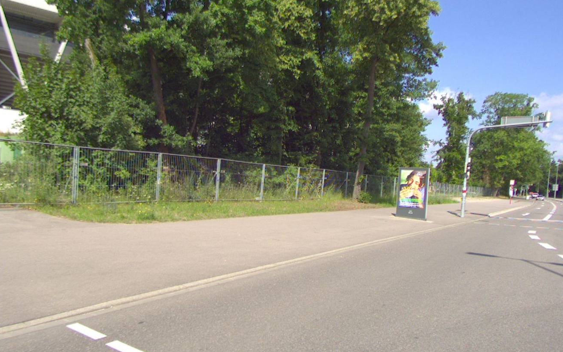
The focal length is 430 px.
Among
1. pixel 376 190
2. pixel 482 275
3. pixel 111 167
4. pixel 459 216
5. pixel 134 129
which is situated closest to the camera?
pixel 482 275

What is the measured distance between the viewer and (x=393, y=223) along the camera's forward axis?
17630mm

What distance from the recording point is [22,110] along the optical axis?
50.6ft

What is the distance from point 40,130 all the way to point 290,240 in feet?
33.7

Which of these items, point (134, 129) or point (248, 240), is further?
point (134, 129)

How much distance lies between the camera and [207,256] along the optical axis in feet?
26.0

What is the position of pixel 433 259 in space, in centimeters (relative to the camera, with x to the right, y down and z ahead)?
(318, 171, 936)

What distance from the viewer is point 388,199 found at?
32.1 m

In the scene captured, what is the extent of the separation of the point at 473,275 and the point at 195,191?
499 inches

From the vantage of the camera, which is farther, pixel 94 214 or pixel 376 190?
pixel 376 190

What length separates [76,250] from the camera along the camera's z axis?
24.5ft

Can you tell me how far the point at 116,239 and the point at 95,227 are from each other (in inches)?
61.9

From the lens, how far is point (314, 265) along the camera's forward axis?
26.5 feet

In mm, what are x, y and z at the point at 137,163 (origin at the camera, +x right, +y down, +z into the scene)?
(-7078, -619, 20546)

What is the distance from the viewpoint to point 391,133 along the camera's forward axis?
122 ft

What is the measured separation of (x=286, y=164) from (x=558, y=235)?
51.1ft

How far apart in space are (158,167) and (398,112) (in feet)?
103

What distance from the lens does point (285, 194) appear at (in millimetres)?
24122

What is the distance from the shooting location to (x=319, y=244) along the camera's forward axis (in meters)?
10.5

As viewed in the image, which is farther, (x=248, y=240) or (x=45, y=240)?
(x=248, y=240)

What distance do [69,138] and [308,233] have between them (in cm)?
919

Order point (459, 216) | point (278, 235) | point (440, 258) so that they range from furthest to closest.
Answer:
point (459, 216) > point (278, 235) > point (440, 258)

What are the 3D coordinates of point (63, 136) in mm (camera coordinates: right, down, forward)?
(-7605, -1341, 14345)
